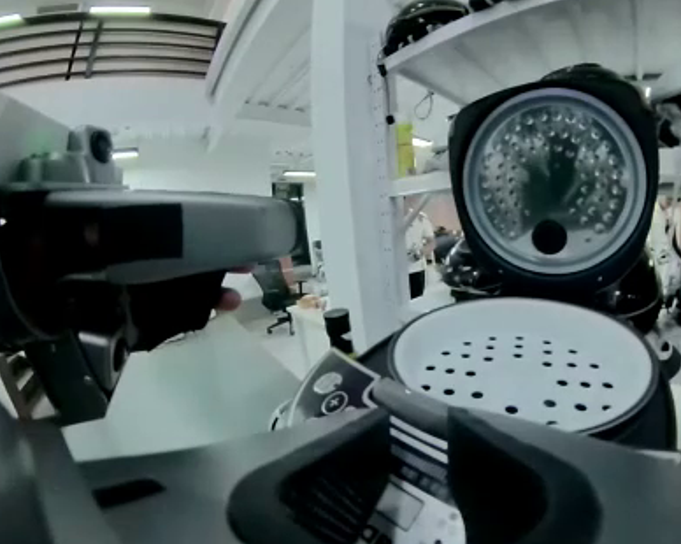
**Question:** The cooker at [536, 365]: more than 4 in from the lens or not? (Y/N)
**Answer:** Y.

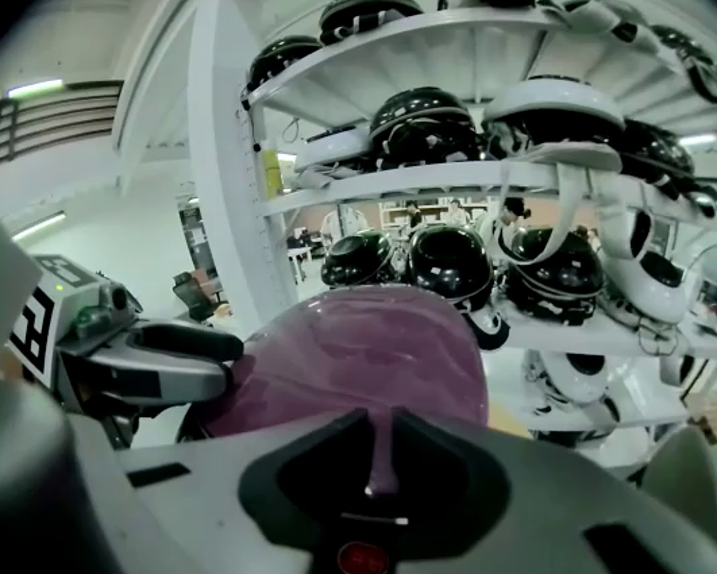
**Question:** The surface at [343, 243]: more than 90 in from the lens or not? (Y/N)
**Answer:** N.

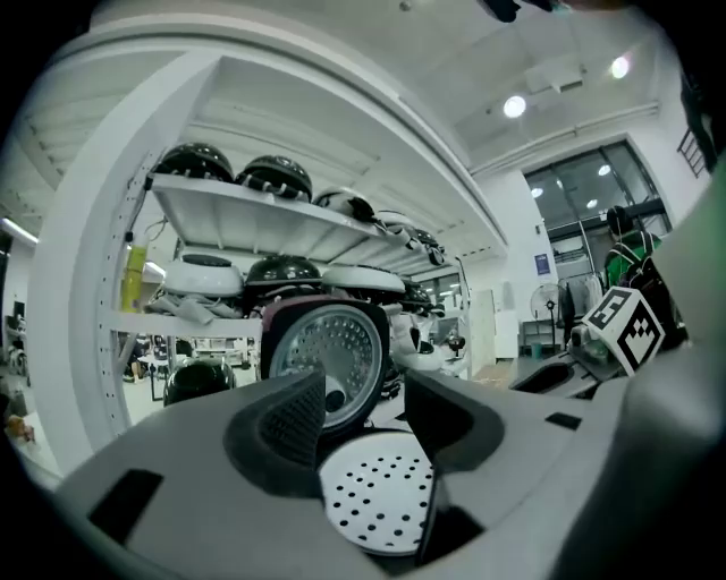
**Question:** The surface at [374, 295]: more than 70 in from the lens or not? (Y/N)
**Answer:** N.

